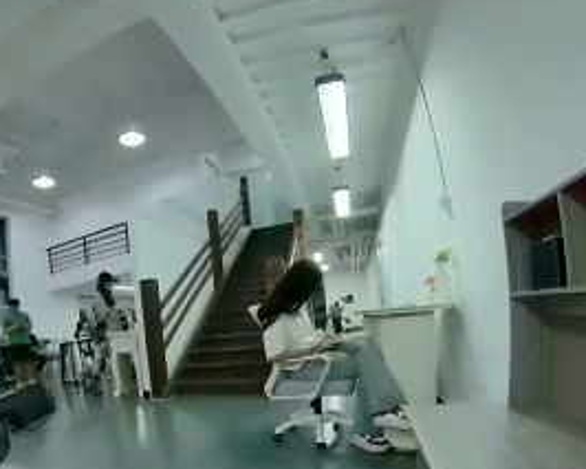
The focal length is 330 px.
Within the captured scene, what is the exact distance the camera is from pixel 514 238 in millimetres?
956

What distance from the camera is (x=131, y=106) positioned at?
395.5 centimetres

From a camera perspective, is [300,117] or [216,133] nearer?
[300,117]

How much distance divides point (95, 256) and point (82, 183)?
4.426ft

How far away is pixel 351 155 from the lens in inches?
160.15

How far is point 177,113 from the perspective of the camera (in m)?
4.207

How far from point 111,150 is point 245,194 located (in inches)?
83.77

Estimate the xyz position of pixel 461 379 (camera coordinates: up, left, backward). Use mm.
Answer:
(-732, -971, -1680)

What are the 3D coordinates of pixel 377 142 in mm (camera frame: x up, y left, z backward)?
(1011, -903, -3810)

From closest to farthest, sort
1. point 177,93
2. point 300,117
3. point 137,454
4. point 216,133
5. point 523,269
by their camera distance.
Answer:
point 523,269 < point 137,454 < point 300,117 < point 177,93 < point 216,133

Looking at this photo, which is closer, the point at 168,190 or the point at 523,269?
the point at 523,269

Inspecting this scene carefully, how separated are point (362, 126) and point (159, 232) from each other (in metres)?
2.506

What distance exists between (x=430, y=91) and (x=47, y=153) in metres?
5.014

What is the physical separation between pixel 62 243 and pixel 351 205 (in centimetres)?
506.1

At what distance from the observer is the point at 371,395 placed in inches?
59.92

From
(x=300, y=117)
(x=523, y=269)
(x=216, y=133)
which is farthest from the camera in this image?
(x=216, y=133)

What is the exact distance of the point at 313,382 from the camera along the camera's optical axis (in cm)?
162.9

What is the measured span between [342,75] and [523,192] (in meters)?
1.556

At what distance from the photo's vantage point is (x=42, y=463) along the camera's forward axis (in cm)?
134.1

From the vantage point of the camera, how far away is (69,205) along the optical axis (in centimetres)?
567.0

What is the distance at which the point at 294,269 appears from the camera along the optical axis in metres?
1.822

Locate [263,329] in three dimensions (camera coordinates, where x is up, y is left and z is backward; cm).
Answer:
(-49.2, 15.2, -172.3)

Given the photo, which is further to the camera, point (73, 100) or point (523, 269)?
point (73, 100)
